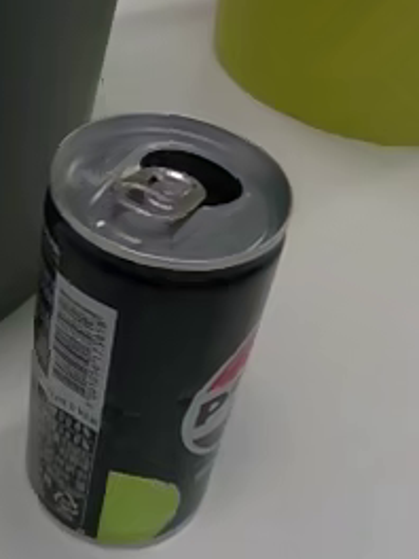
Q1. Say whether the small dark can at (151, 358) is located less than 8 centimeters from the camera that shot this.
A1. No

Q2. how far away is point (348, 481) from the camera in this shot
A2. That's 25.4 centimeters.

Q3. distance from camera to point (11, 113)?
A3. I'd say 21.3 centimeters.

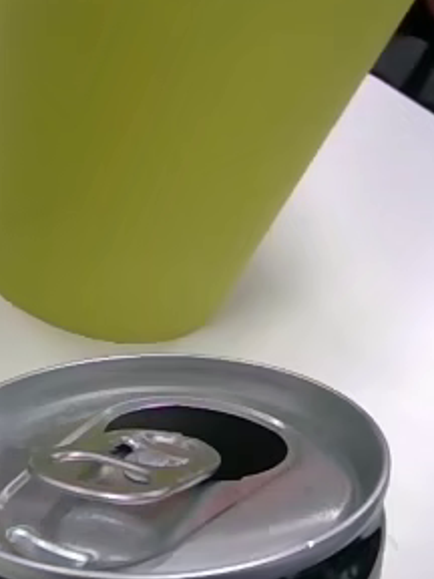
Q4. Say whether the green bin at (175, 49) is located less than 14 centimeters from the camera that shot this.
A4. No

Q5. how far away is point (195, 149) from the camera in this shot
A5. That's 32.8 centimeters.

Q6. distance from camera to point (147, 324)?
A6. I'd say 39.8 centimeters.

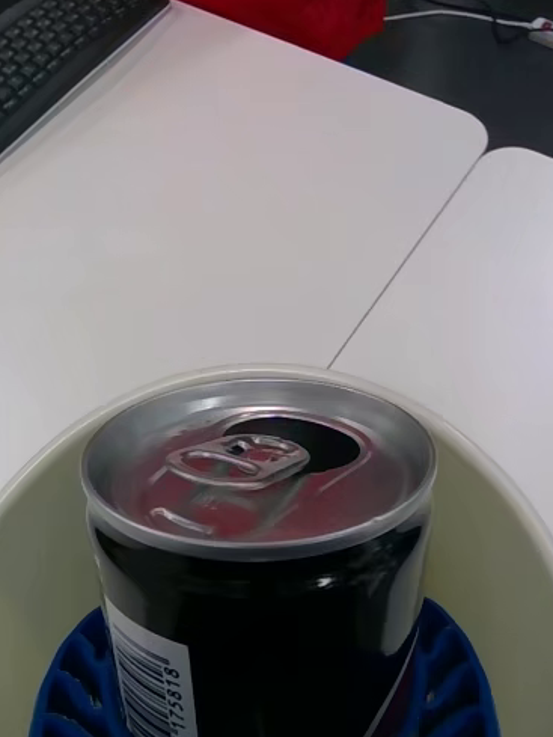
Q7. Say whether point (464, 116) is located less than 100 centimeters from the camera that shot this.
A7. Yes

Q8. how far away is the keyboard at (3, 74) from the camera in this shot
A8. That's 63.4 centimeters.

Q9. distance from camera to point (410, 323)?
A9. I'd say 48.9 centimeters.

